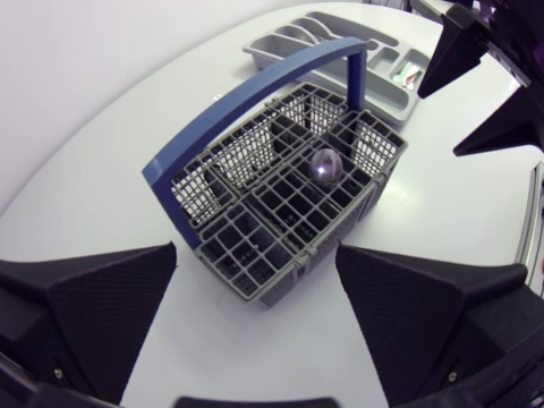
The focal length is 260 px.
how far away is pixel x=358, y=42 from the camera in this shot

17.5 cm

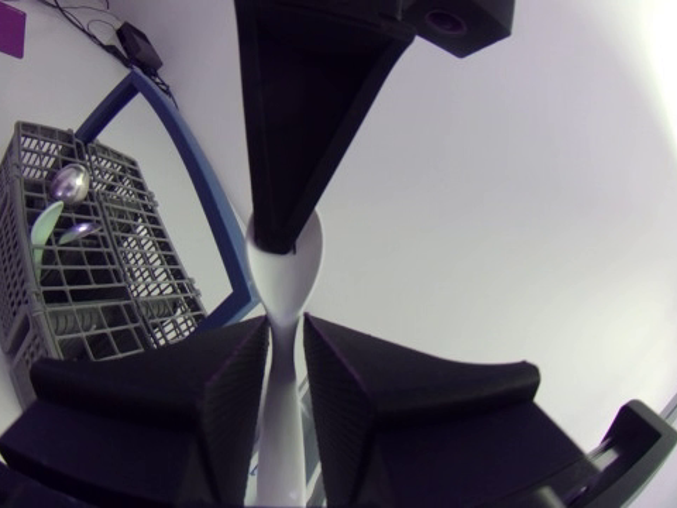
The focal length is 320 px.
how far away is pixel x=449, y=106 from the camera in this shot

67.7 cm

